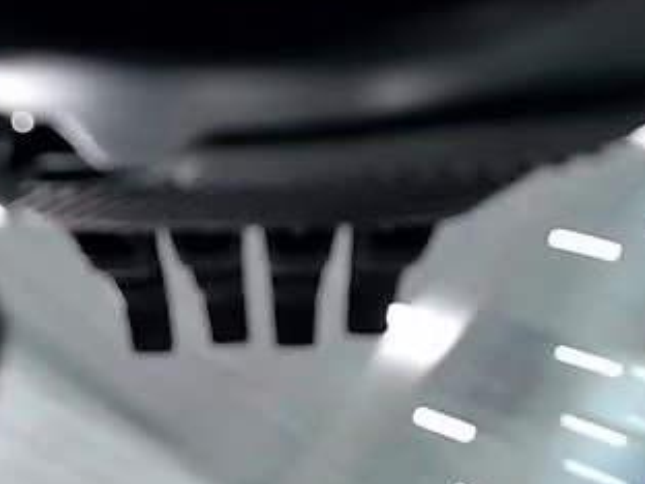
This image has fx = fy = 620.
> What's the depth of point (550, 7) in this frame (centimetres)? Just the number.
5.8
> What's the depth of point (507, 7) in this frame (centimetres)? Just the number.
5.8
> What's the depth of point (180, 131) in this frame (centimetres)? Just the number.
6.4
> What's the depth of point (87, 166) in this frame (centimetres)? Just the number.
7.1
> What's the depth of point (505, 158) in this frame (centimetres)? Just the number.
6.8
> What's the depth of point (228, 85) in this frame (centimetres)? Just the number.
6.1
